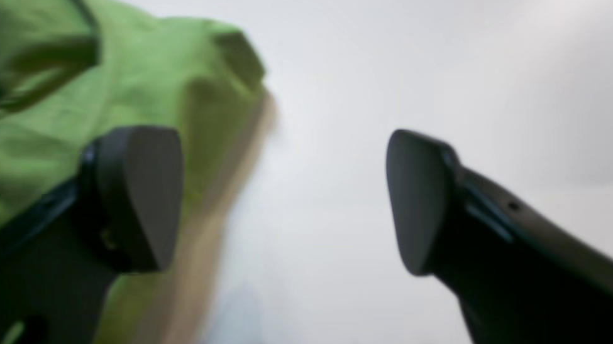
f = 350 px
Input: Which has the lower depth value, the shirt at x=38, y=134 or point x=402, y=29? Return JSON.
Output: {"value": "shirt at x=38, y=134"}
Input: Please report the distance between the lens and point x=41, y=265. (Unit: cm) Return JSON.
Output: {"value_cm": 5.7}
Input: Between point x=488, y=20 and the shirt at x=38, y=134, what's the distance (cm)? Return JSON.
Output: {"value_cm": 30.6}
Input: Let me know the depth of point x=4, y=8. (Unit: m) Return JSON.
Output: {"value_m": 0.185}
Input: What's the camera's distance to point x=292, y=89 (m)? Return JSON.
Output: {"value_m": 0.234}
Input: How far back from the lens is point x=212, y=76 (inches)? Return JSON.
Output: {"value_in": 7.3}
